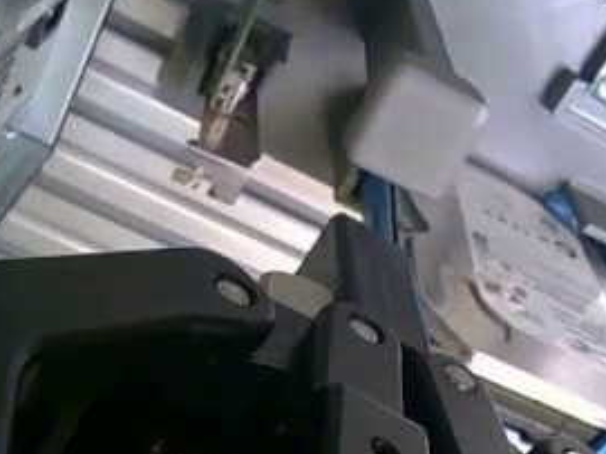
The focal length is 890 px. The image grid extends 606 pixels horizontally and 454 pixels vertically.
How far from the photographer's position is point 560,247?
338 mm

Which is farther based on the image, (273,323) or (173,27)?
(173,27)

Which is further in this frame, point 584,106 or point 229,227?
point 229,227

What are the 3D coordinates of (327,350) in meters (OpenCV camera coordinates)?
(0.003, 0.015, 0.107)

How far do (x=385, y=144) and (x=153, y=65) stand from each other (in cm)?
16.9

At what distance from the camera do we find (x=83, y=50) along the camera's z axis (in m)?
0.356

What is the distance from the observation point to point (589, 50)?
34.8 cm

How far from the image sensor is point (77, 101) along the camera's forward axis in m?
0.373

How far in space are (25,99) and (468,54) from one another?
0.175 metres

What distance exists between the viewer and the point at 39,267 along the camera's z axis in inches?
3.81

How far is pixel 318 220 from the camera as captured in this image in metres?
0.394

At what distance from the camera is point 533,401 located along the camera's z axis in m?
0.247

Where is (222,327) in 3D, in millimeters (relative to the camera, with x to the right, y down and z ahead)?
(-10, 12, 107)

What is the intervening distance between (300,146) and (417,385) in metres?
0.263

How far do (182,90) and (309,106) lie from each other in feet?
0.173

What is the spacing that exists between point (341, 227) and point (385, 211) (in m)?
0.148

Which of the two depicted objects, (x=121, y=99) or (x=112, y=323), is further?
(x=121, y=99)

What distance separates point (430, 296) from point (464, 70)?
12.7 centimetres

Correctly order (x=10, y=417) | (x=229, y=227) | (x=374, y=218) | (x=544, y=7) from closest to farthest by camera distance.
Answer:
(x=10, y=417)
(x=374, y=218)
(x=544, y=7)
(x=229, y=227)

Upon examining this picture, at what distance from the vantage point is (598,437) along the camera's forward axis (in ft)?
0.822

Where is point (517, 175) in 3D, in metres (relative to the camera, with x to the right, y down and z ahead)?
(0.091, -0.021, 0.373)

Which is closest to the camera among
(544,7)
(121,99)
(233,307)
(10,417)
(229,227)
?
(10,417)

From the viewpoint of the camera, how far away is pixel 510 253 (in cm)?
31.0
